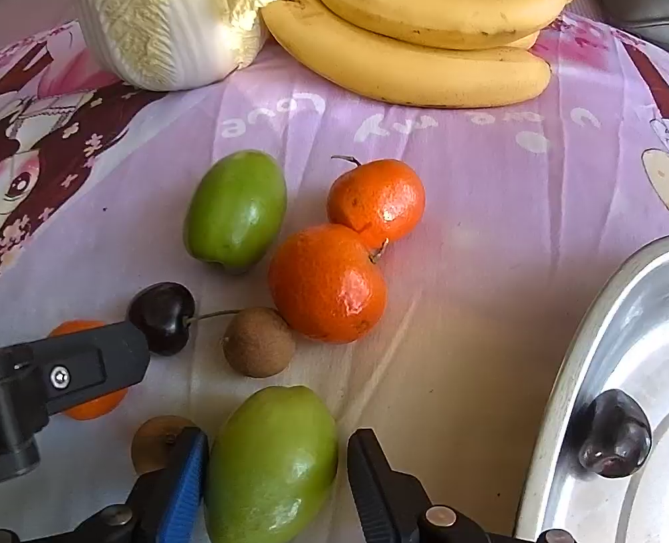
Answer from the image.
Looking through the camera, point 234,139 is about 19.2 cm away.
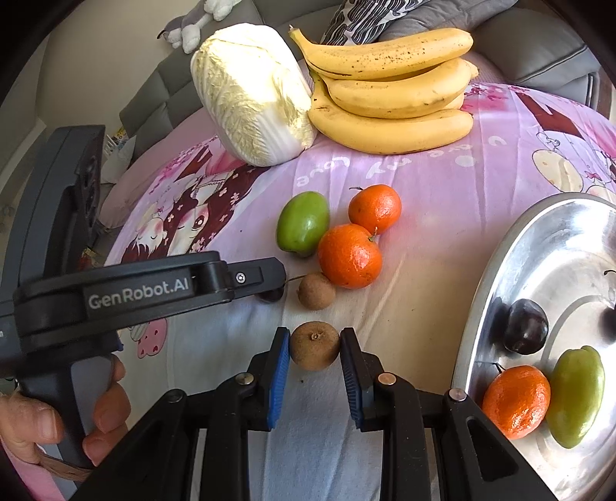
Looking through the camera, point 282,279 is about 14.4 cm away.
